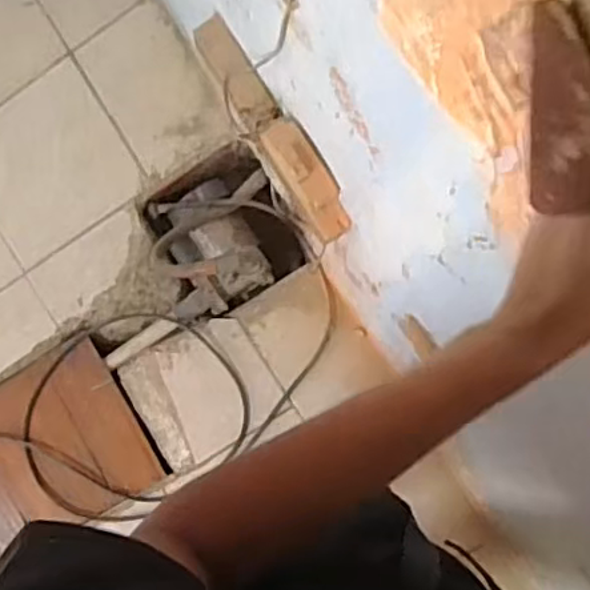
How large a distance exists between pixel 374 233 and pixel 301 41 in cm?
26.4

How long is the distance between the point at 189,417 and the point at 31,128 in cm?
64.6

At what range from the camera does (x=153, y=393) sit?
4.598 ft

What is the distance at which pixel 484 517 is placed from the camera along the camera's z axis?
1.381 m

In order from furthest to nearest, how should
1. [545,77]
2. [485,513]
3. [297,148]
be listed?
[485,513], [297,148], [545,77]

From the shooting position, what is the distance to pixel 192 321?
1419 millimetres

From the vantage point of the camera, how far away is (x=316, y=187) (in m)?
1.045

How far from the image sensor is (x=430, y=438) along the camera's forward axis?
0.456m

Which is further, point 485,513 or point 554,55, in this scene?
point 485,513

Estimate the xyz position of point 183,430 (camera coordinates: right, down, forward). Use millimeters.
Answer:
(-214, 261, 1407)

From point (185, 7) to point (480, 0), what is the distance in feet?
2.987

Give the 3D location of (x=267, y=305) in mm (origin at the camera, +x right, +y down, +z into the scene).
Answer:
(-57, 25, 1440)

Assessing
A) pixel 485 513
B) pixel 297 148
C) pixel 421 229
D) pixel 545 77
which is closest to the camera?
pixel 545 77

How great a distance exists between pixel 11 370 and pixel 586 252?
1.240 meters

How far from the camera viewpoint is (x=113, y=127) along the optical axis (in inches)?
58.49

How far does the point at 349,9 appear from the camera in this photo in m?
0.688

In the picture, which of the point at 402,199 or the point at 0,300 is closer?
the point at 402,199

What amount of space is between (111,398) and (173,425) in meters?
0.133

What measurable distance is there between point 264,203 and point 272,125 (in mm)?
404

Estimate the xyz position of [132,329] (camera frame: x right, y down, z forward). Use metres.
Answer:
(-0.315, 0.068, 1.435)

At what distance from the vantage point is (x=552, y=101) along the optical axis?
1.328 feet

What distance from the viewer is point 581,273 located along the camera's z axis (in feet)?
1.341

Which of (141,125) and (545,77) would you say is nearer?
(545,77)
